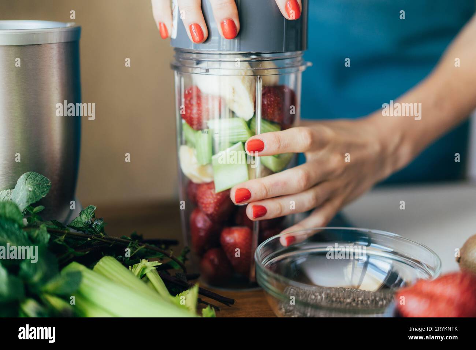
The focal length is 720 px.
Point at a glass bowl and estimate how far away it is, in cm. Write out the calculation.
Location: (340, 271)
Edge pixels: (256, 277), (440, 264)
Size in the image = √((440 - 256)² + (277 - 264)²) = 184 px
Actual size ≈ 11.8 cm
Depth = focal length · actual size / size in the image = 720 · 11.8 / 184 = 46.2 cm
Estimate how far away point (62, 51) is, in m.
0.47
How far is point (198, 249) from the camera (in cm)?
50.7
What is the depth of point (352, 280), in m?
0.46
